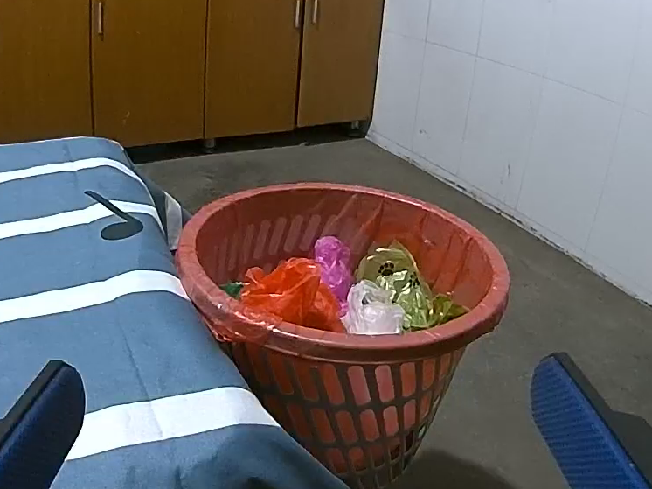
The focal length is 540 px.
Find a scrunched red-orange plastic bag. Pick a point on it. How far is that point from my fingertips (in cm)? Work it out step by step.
Where the fingertips would meet: at (315, 356), depth ≈ 12.9 cm
Scrunched red-orange plastic bag: at (288, 292), depth ≈ 38.5 cm
Ahead = object depth - fingertip depth = 38.5 - 12.9 = 25.6 cm
Right of the fingertips ≈ -1.7 cm
Down from the fingertips ≈ 2.4 cm
Straight-line distance = √(ahead² + right² + down²) = √(25.6² + (-1.7)² + 2.4²) = 25.8 cm
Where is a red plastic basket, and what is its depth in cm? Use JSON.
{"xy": [361, 402], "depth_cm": 37.3}
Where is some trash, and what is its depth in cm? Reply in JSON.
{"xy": [371, 311], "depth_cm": 47.9}
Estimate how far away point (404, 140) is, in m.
2.142
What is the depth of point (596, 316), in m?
1.217
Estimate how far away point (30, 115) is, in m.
1.634
